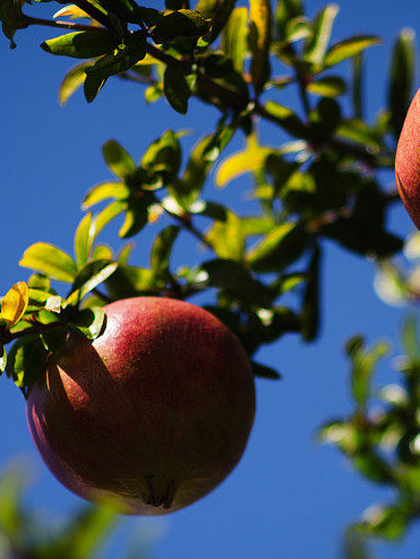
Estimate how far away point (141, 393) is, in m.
2.222
